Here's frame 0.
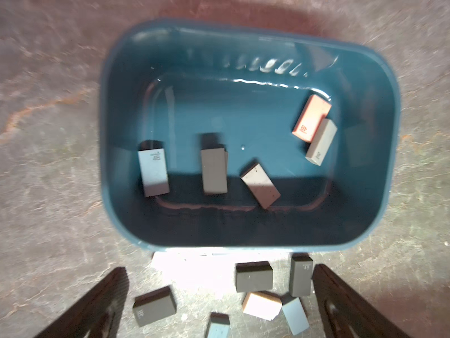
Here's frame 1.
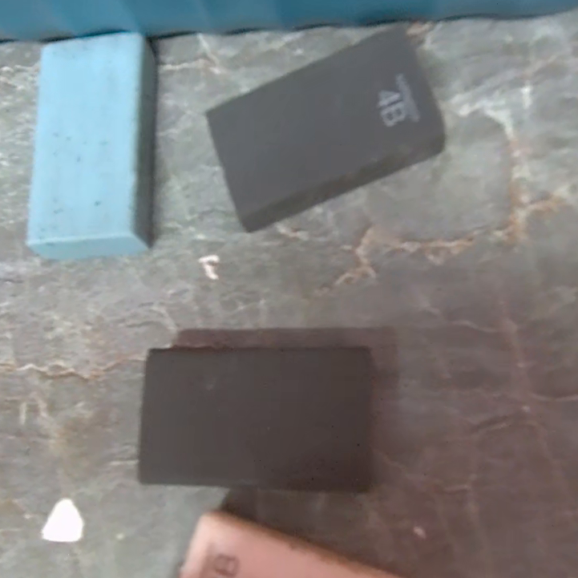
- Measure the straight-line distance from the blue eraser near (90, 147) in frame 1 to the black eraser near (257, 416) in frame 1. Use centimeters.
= 6.6
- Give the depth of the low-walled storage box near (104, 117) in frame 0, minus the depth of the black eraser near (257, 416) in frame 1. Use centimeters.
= 3.5
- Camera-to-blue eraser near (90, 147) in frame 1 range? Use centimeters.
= 11.6
